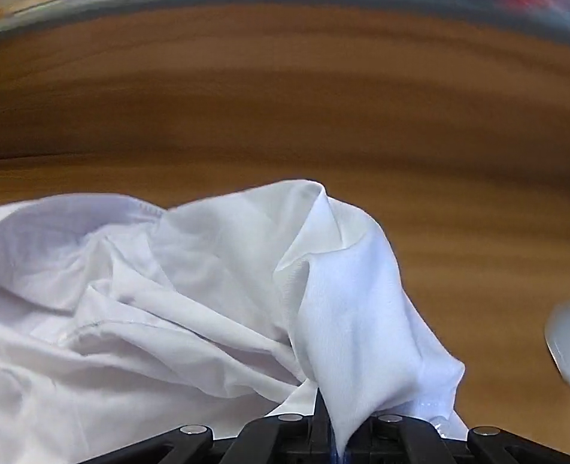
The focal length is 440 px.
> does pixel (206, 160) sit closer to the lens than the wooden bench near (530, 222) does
No.
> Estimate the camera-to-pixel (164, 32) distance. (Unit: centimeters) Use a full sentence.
In this image, the depth of pixel (164, 32) is roughly 27.0 cm.
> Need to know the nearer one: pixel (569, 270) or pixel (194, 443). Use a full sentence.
Comparing pixel (569, 270) and pixel (194, 443), the smaller distance from the camera belongs to pixel (194, 443).
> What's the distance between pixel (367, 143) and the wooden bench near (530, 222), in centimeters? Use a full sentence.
The actual distance between pixel (367, 143) and the wooden bench near (530, 222) is close to 11.9 cm.
